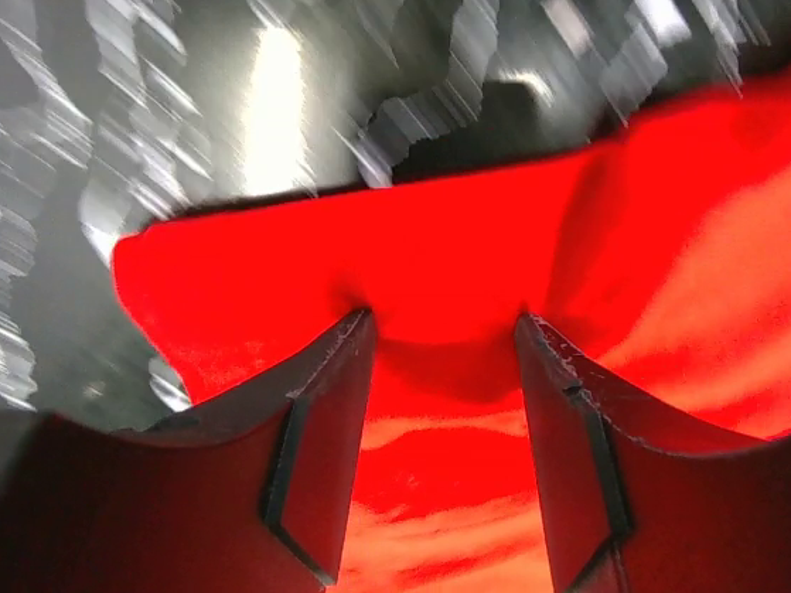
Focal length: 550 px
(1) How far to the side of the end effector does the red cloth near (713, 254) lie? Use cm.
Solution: 6.8 centimetres to the right.
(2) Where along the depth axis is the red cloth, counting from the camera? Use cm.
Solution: 13.8 centimetres.
